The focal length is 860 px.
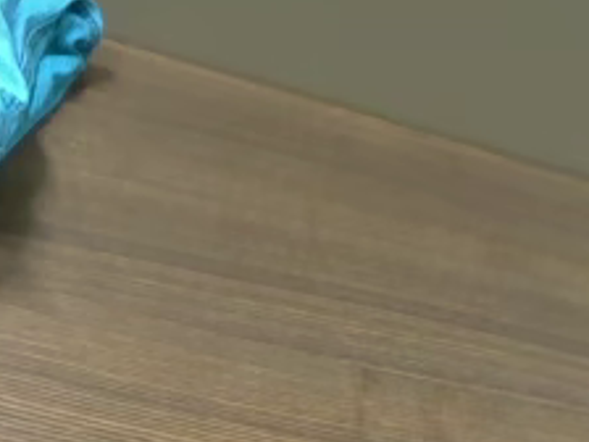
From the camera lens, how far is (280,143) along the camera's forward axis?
55.0 cm

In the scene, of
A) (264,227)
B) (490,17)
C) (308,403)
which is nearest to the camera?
(308,403)

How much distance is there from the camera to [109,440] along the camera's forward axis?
0.317m

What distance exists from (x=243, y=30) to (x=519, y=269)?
25.4 centimetres

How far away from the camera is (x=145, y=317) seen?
379 millimetres

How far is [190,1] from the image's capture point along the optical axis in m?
0.589

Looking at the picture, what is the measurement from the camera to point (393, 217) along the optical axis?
515 millimetres

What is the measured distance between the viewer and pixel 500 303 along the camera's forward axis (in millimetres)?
473

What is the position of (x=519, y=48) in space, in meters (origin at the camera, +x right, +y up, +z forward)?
(0.162, 0.124, 0.602)

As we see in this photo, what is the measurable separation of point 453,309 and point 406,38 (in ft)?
0.751

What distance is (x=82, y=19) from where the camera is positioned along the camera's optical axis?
525 mm

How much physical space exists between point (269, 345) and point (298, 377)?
21 mm

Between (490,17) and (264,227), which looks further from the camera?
(490,17)

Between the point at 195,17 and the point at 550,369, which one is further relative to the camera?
the point at 195,17

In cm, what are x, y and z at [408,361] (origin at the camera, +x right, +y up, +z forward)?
(5.5, -6.6, 40.6)

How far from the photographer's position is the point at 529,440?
0.384m

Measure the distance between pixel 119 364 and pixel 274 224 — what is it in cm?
14.6

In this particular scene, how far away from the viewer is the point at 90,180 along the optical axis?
452 mm

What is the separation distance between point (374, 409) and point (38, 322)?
146mm

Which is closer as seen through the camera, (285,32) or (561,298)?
(561,298)

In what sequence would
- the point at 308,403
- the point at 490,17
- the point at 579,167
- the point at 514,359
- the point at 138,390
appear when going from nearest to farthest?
the point at 138,390
the point at 308,403
the point at 514,359
the point at 490,17
the point at 579,167

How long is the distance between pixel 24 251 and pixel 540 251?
1.030 ft

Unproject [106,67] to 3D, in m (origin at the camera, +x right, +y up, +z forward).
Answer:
(-0.123, 0.101, 0.565)
